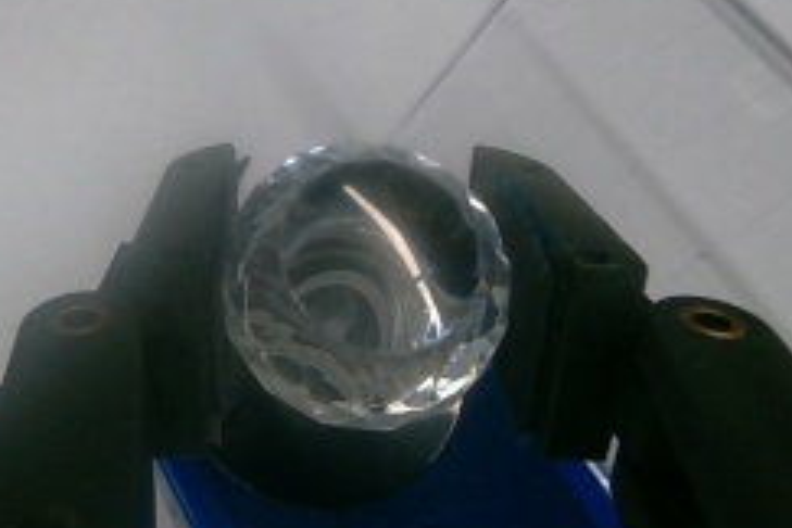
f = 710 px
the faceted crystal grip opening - 1.3 in.
